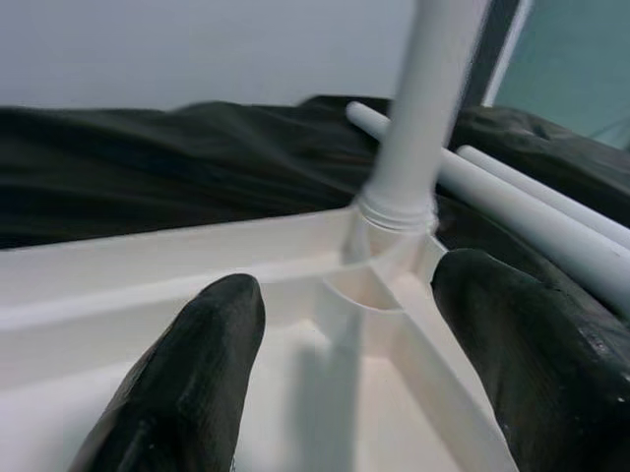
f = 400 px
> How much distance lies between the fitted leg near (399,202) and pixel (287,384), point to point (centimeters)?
10.4 cm
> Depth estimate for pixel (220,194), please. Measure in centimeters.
29.3 cm
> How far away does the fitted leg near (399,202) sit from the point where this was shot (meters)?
0.208 m
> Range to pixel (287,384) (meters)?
0.174 m
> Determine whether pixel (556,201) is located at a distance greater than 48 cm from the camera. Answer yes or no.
no
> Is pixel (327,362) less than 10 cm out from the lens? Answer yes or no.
no
